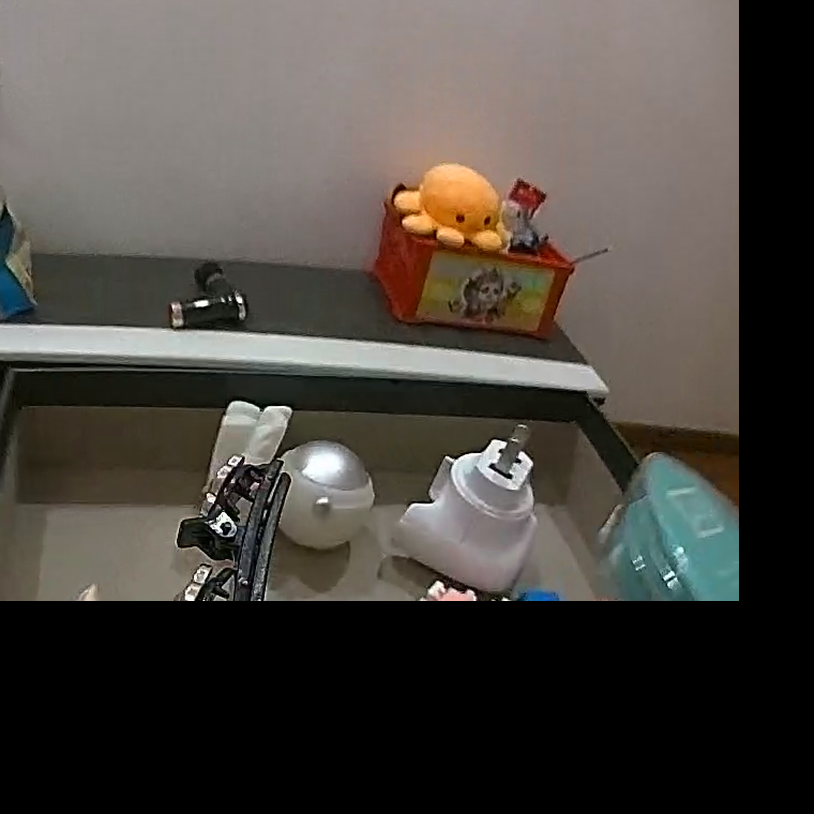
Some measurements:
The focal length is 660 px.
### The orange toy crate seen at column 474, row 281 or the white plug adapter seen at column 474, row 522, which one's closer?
the white plug adapter

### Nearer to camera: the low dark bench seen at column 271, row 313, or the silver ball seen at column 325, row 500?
the silver ball

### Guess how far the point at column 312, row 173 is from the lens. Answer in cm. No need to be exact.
124 cm

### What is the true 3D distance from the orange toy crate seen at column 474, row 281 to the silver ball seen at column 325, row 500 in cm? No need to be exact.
96 cm

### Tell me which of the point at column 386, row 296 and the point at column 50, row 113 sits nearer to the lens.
the point at column 50, row 113

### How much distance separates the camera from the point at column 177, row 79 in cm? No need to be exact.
110 cm

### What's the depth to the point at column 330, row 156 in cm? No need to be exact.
124 cm

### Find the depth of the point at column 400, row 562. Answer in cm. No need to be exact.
27 cm

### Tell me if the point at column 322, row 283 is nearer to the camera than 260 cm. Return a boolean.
true

